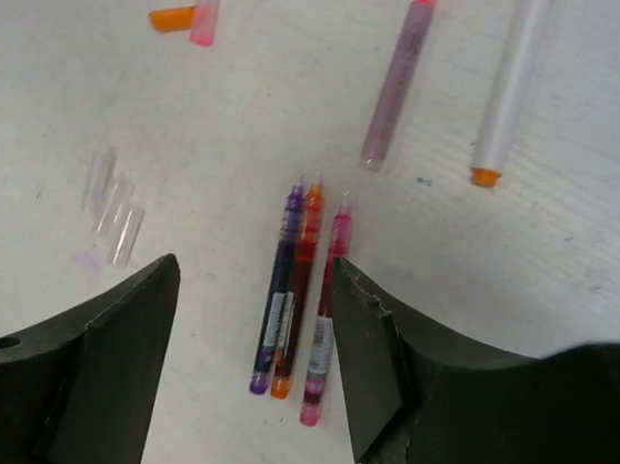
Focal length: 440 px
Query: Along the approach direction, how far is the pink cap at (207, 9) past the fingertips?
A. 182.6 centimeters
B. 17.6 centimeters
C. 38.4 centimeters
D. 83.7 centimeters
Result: B.
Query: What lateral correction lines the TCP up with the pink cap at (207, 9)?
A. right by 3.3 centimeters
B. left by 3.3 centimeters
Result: B.
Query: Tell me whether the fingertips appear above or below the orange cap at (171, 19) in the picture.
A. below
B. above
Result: A.
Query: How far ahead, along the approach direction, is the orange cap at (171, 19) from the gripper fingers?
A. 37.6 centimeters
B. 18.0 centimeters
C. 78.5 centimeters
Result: B.
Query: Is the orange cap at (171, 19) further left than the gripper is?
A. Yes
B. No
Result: A.
